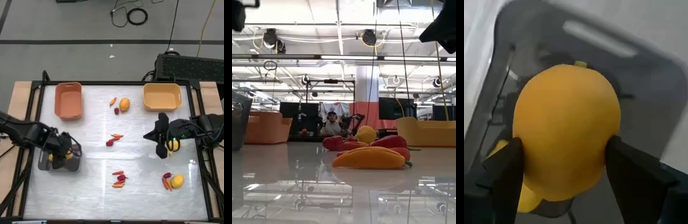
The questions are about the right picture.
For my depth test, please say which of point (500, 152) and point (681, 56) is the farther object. point (681, 56)
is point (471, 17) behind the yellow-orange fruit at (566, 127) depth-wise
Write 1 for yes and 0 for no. 1
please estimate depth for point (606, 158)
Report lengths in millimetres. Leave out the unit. 102
